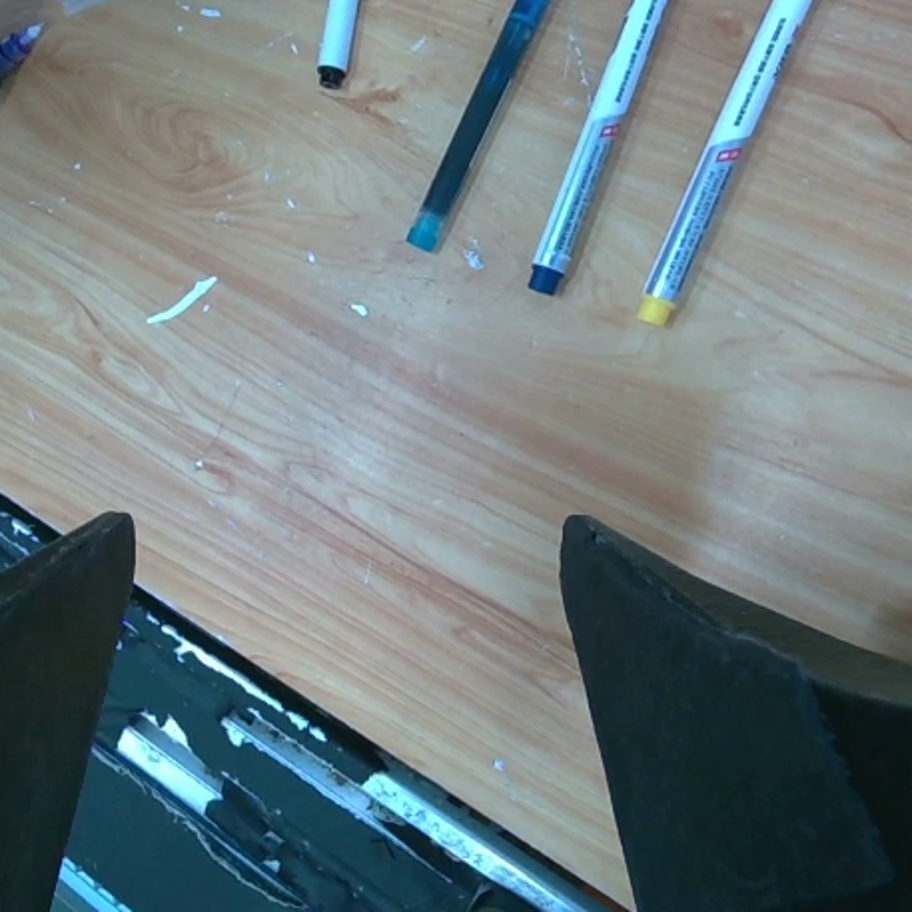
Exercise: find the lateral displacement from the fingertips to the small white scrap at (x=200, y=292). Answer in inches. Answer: The arm's lateral step to align the jaws with the small white scrap at (x=200, y=292) is 2.0 inches left.
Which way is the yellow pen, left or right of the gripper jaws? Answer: To line up with the yellow pen, the gripper must shift right.
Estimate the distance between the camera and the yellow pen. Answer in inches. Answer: The z-distance from the camera to the yellow pen is 9.1 inches.
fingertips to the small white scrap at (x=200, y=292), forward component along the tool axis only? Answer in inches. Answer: The approach-axis offset between the TCP and the small white scrap at (x=200, y=292) is 5.8 inches.
